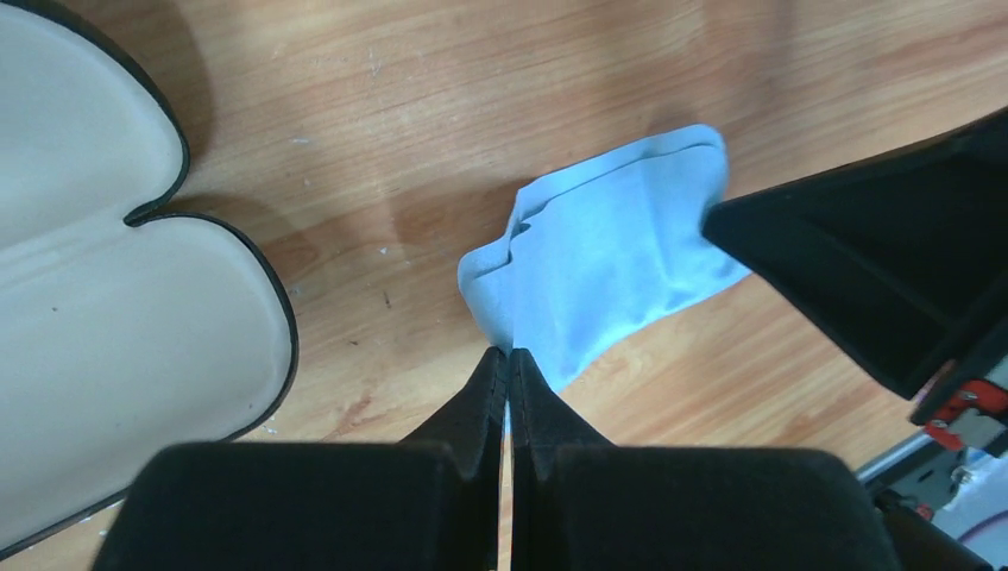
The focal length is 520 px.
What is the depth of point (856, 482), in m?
0.033
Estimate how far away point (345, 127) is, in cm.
14.8
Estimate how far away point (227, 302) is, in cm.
15.2
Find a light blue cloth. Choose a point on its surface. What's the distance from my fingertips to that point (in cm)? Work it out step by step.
Where the fingertips would meet: pixel (510, 355), depth ≈ 14.9 cm
Light blue cloth: pixel (603, 261), depth ≈ 18.1 cm
Forward = object depth − fingertip depth = 18.1 − 14.9 = 3.2 cm
Right of the fingertips ≈ 3.2 cm
Down from the fingertips ≈ -2.9 cm
Straight-line distance = √(forward² + right² + down²) = √(3.2² + 3.2² + (-2.9)²) = 5.4 cm
